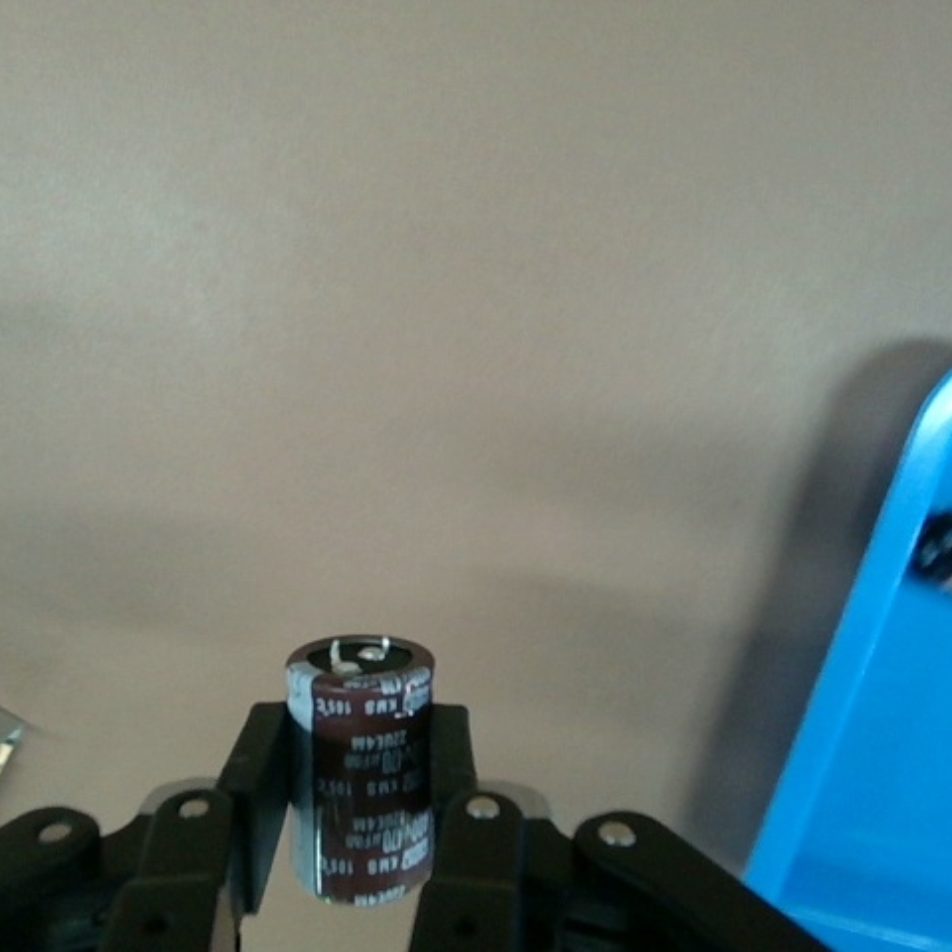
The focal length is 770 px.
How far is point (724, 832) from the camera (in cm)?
31.7
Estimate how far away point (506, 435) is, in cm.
29.1
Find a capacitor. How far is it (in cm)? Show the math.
Location: (361, 695)
Edge pixels: (360, 635), (360, 905)
Apparent size = 905 - 635 = 270 px
Real size ~ 5.2 cm
Depth = focal length * real size / apparent size = 770 * 5.2 / 270 = 14.8 cm
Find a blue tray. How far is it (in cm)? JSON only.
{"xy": [895, 843], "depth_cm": 31.4}
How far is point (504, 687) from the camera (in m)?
0.309
